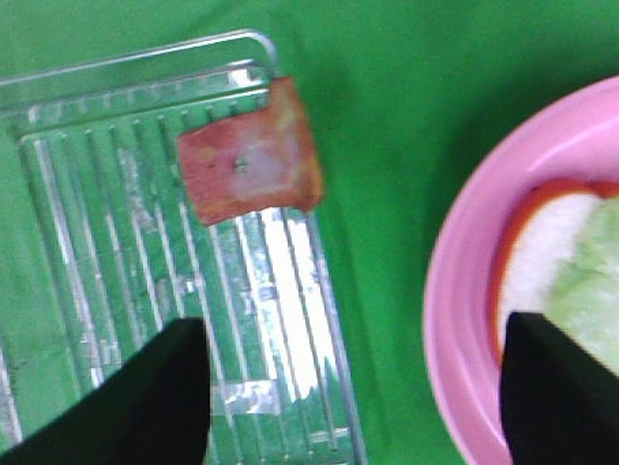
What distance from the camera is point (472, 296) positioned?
28.4cm

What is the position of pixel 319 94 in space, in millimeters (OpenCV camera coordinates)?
(4, -60, 289)

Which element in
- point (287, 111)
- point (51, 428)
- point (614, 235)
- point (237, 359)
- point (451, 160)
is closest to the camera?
point (51, 428)

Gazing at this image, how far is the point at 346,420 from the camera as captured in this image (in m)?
0.310

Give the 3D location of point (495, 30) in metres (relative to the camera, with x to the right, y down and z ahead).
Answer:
(0.079, -0.086, 0.278)

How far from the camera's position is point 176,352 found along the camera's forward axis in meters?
0.104

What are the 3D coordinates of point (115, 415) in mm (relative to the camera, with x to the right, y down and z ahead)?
(-24, 23, 88)

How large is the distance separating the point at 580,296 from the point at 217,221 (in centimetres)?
15.5

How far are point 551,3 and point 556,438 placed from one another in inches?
9.00

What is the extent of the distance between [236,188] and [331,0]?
91 mm

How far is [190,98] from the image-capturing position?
295 millimetres

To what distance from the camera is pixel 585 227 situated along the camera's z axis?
0.855 feet

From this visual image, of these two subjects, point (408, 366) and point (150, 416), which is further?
point (408, 366)

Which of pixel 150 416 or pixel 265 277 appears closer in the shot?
pixel 150 416

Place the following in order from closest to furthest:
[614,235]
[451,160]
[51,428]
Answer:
[51,428], [614,235], [451,160]

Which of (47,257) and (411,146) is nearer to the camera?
(411,146)

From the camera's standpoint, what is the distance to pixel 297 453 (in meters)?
0.315

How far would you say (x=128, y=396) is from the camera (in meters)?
0.092

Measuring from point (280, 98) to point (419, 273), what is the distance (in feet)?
0.383

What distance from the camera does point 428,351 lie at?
26.9 cm

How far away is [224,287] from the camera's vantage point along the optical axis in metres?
0.306

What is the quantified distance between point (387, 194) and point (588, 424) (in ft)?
0.697

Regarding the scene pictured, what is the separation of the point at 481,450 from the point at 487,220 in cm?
9.4
